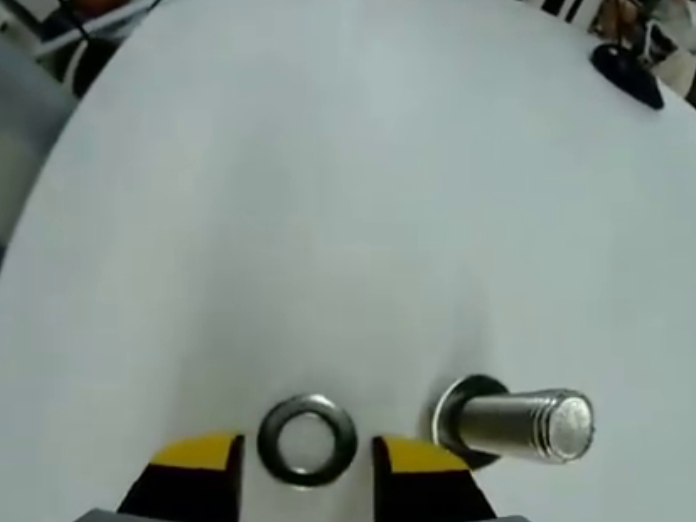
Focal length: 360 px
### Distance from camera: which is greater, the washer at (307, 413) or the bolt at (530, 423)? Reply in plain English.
The washer is further away.

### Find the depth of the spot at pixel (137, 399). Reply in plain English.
It's about 11.2 cm away.

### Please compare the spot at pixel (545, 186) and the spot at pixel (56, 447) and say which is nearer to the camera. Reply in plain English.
The spot at pixel (56, 447) is the nearer one.

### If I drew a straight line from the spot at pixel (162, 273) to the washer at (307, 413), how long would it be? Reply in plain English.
approx 8.1 cm

